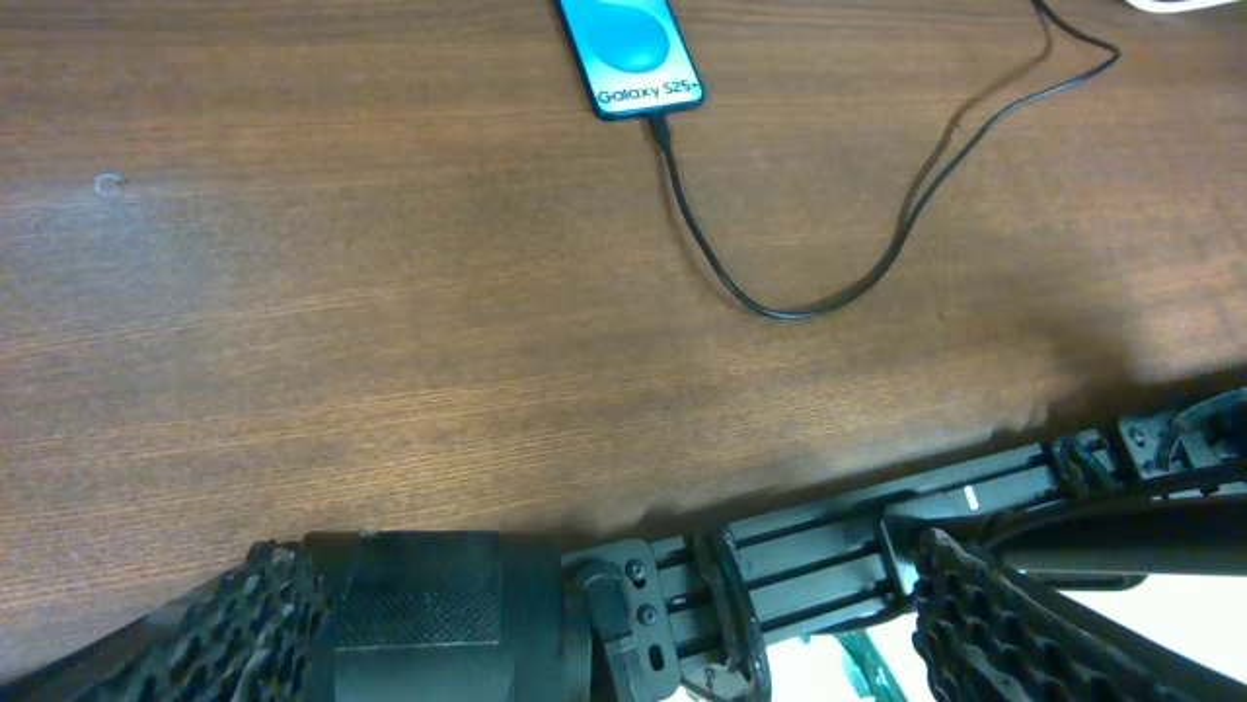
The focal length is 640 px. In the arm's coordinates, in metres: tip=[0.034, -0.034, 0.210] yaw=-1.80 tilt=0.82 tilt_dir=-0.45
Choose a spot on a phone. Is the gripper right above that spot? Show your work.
Phone: at (638, 71)
Where the gripper would land: (514, 573)
Error right in the picture ~ 0.059 m
Error up in the picture ~ 0.303 m
Picture right, in the arm's axes = (cos(yaw), sin(yaw)) = (cos(-1.80), sin(-1.80)) = (-0.227, -0.974)
Picture up, in the arm's axes = (-sin(yaw), cos(yaw)) = (0.974, -0.227)
Move = error right * picture right + error up * picture up = 0.059 * (-0.227, -0.974) + 0.303 * (0.974, -0.227) = (0.282, -0.126) m
Goal = tip + move = (0.034, -0.034) + (0.282, -0.126) = (0.316, -0.160) m
Distance to move = sqrt(0.282**2 + (-0.126)**2) = 0.309 m
Lined up (within 0.02 m)? 0.309 >= 0.02, so no
